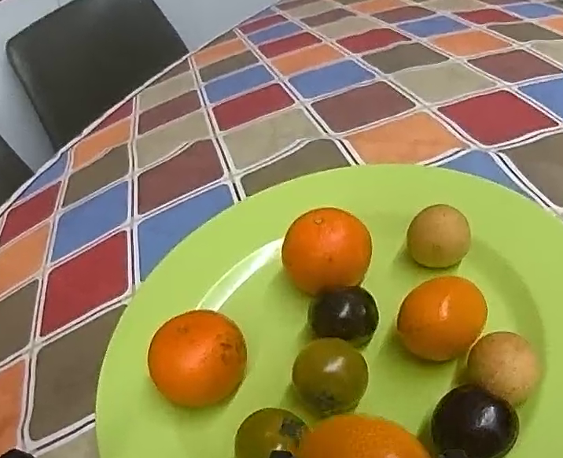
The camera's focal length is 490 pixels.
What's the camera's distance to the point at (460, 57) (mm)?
420 mm
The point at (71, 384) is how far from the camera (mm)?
233 mm
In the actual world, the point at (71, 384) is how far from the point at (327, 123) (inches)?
9.9 in
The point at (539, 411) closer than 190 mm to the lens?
Yep
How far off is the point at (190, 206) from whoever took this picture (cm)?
32.6 cm
